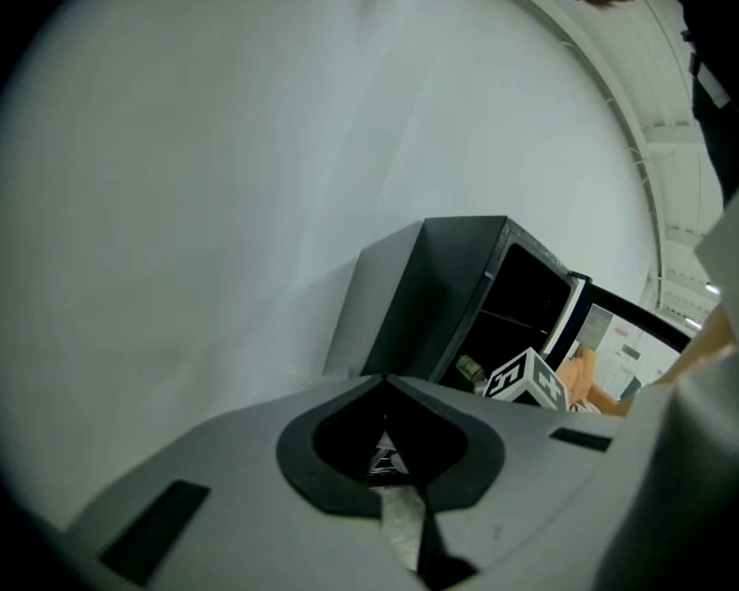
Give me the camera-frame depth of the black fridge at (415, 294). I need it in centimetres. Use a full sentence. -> The black fridge at (415, 294) has a depth from the camera of 52.1 cm.
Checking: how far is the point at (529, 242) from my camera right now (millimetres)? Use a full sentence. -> The point at (529, 242) is at a depth of 284 mm.
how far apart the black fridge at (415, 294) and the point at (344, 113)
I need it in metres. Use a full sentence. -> Between the black fridge at (415, 294) and the point at (344, 113), the distance is 0.540 m.
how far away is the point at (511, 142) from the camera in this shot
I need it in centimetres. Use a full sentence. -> The range from the camera to the point at (511, 142) is 48.8 cm.
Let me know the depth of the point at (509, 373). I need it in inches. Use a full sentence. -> Looking through the camera, the point at (509, 373) is about 6.0 in away.
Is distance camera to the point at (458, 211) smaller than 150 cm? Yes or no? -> yes
